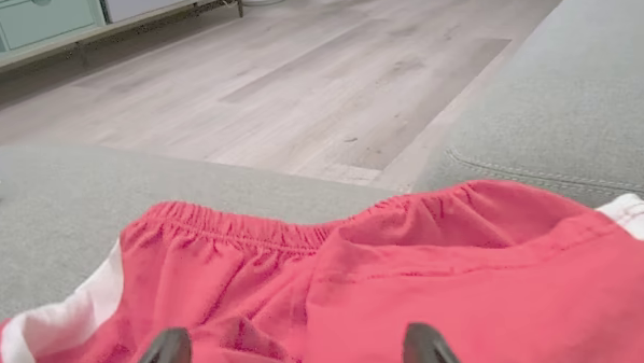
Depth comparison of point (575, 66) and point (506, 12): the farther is point (506, 12).
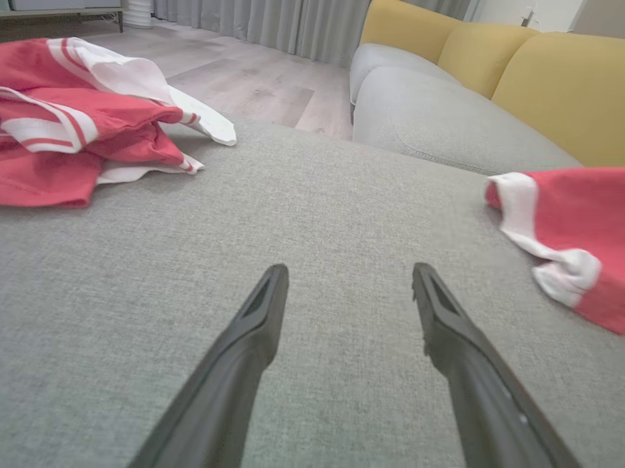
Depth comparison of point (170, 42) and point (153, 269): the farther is point (170, 42).
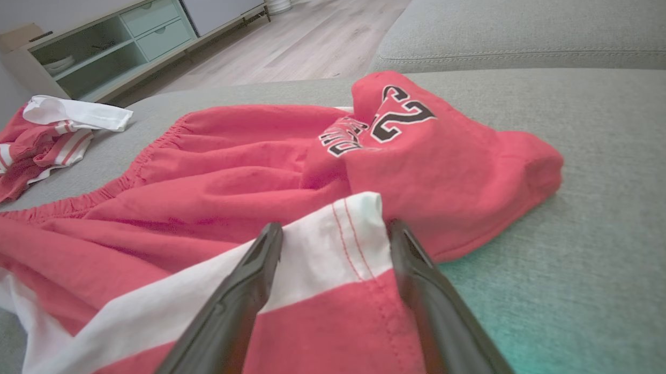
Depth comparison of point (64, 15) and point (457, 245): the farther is point (64, 15).
